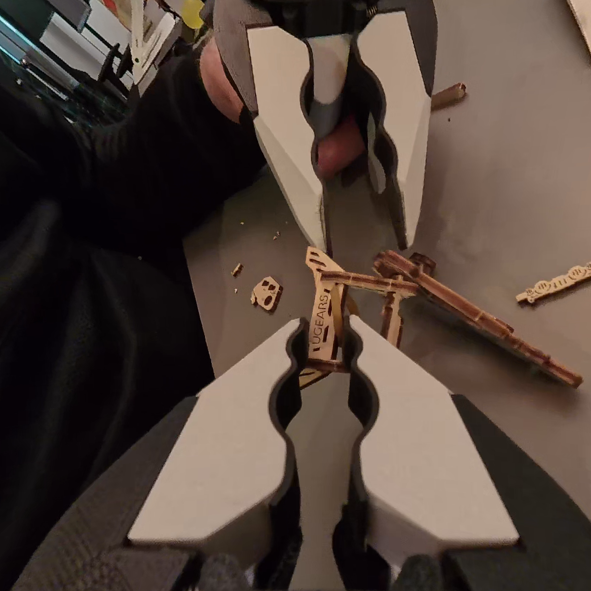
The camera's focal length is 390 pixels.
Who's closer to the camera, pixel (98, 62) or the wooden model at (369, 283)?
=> the wooden model at (369, 283)
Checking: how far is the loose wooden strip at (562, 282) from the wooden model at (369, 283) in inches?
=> 3.0 inches
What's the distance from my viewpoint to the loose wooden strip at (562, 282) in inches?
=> 5.7 inches
